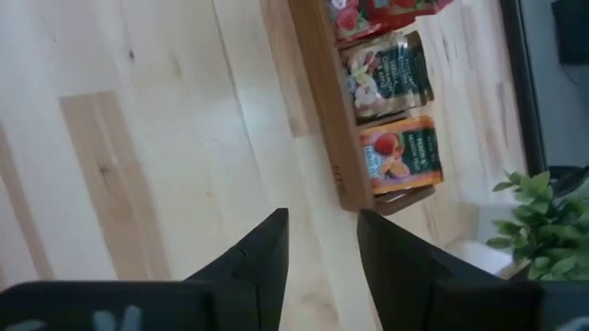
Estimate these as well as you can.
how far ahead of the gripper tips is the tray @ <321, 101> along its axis 0.202 meters or so.
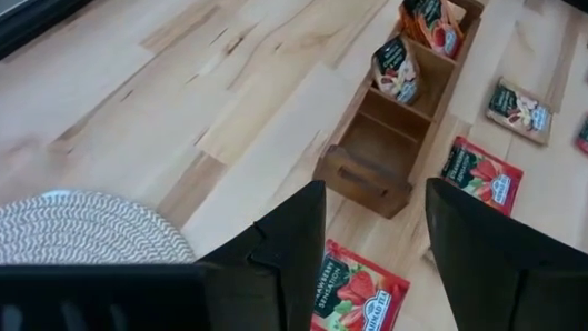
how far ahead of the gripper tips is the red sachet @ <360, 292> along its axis 0.124 meters or so.
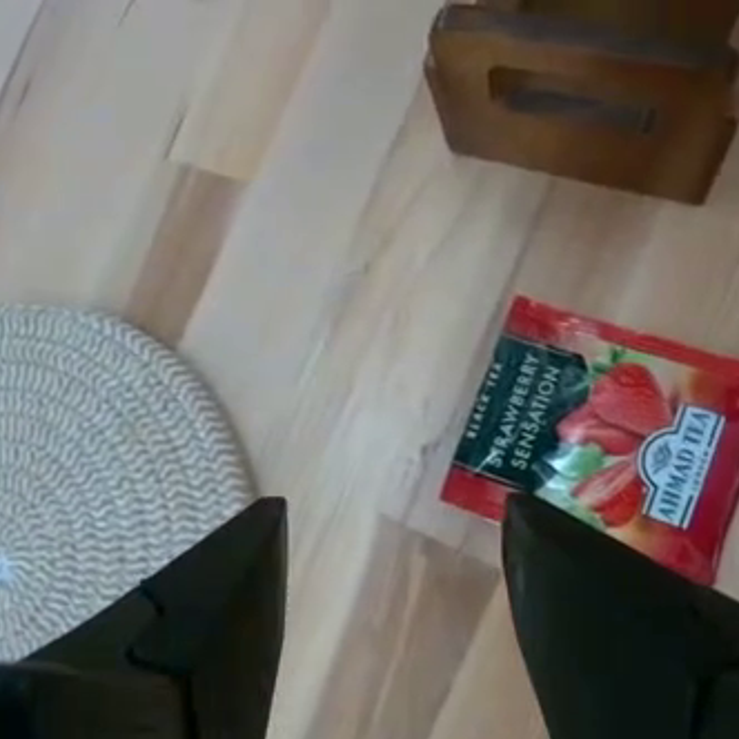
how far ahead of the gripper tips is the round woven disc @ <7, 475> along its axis 0.139 meters or so.
